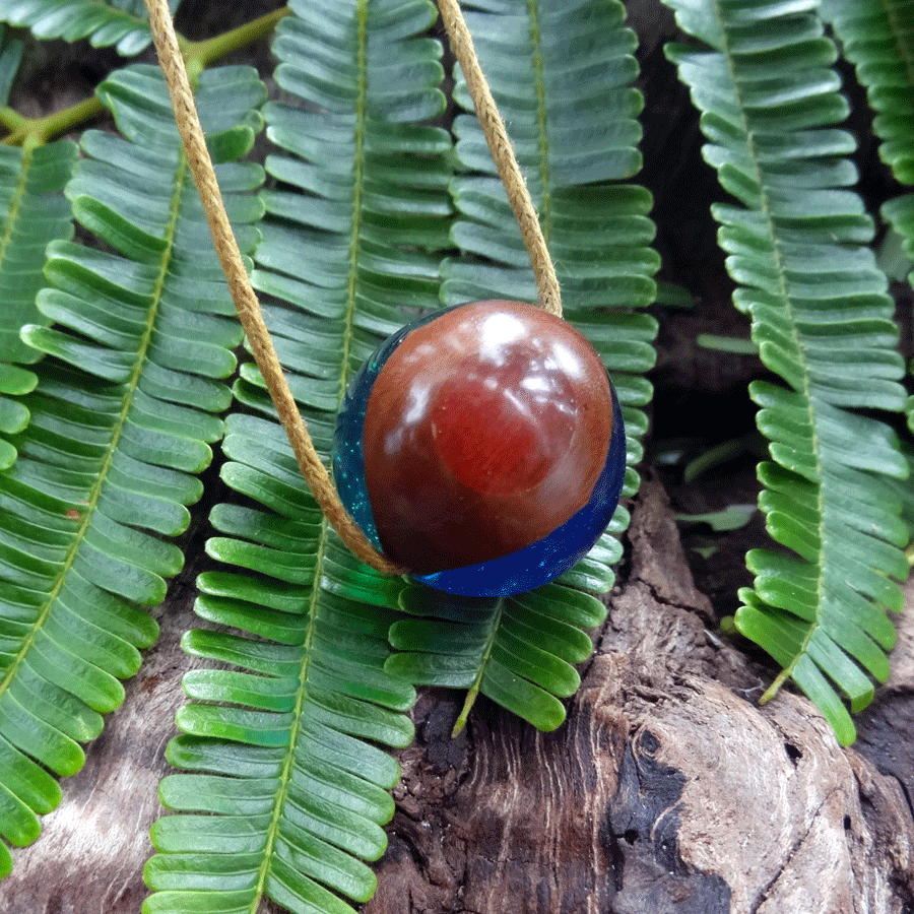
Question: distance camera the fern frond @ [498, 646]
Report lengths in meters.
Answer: 0.114 meters.

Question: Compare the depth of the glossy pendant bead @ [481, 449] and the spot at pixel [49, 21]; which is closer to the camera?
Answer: The glossy pendant bead @ [481, 449].

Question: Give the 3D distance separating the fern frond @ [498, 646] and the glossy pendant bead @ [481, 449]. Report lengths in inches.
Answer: 0.9 inches.

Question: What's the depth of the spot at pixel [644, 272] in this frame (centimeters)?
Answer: 12.7 centimeters.

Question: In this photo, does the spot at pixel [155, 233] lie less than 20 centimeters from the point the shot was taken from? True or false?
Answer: True.

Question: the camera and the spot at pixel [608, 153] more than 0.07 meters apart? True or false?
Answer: True.

